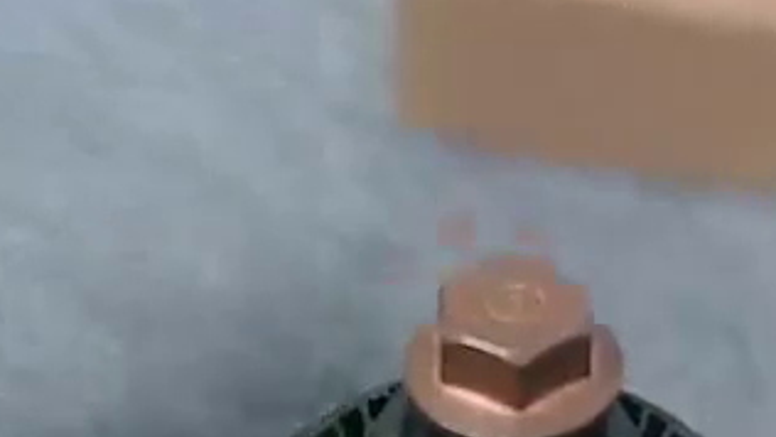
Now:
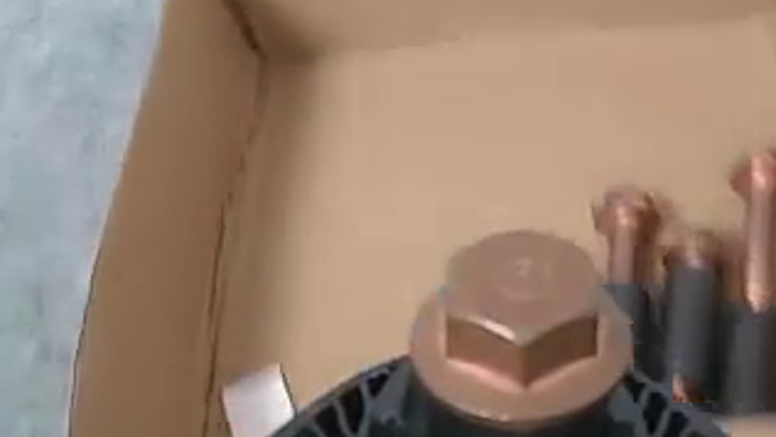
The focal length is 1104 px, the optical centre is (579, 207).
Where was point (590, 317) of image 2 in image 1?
on the gripper
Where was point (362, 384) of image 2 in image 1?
on the gripper
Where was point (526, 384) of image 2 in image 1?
moved
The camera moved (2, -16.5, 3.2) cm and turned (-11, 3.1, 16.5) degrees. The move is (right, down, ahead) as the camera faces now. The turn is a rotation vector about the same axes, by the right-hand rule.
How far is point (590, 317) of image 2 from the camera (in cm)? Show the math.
Same point in image 1: it moves with the camera, so can't triangulate
Depth by eye ≈ 11.2 cm
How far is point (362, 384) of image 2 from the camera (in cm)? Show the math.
Same point in image 1: it moves with the camera, so can't triangulate
Depth by eye ≈ 12.0 cm
